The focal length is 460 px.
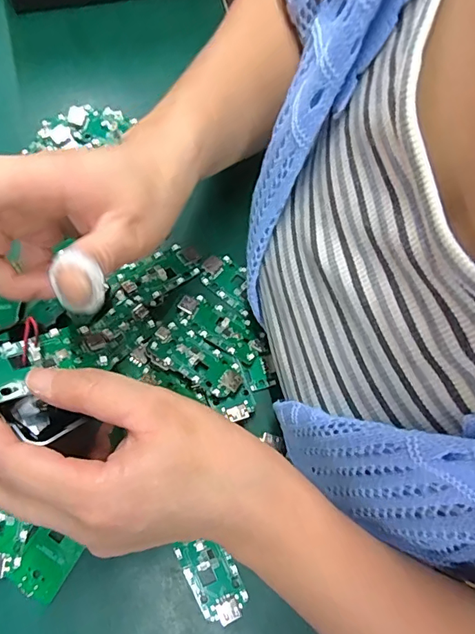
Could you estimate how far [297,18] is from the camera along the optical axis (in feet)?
1.040

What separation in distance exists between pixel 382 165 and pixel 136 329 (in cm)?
17.1

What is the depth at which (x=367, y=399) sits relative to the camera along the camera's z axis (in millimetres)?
217

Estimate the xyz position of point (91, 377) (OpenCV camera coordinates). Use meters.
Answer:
(-0.057, 0.024, 0.171)

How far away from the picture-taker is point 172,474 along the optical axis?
0.155m

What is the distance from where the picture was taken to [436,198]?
18.6cm

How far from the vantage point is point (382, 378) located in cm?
21.2

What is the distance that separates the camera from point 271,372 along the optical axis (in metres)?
0.318

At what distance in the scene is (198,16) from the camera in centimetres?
48.2

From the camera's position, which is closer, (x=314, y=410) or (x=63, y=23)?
(x=314, y=410)

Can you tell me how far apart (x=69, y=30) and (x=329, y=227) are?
36.0cm

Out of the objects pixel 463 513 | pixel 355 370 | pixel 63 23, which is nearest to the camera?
pixel 463 513

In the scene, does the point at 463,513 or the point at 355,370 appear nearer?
the point at 463,513

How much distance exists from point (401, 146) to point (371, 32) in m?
0.058

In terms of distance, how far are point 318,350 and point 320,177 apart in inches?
3.28

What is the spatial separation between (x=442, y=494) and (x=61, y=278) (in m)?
0.174

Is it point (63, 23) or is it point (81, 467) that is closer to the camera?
point (81, 467)

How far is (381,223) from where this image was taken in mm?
212

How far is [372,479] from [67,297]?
157 millimetres

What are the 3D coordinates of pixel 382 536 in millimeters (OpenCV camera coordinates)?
(74, 113, 229)

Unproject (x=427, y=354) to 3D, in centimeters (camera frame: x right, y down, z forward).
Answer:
(7.4, 1.7, 19.5)

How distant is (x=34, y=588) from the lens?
0.750ft

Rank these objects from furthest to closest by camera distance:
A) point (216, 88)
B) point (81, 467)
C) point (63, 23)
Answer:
point (63, 23), point (216, 88), point (81, 467)
